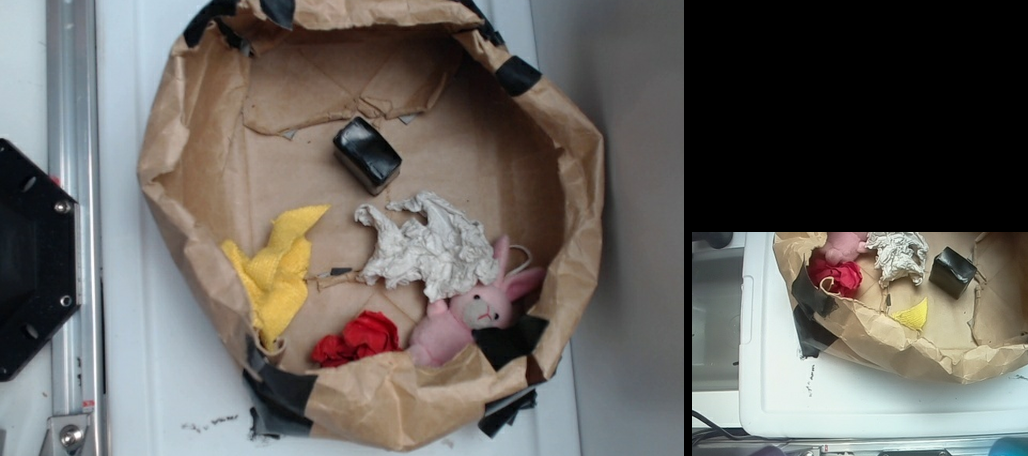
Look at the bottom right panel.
Query: For a 10cm opening, is the black box at 953,271 narrow enough? Return JSON.
Result: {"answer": true}
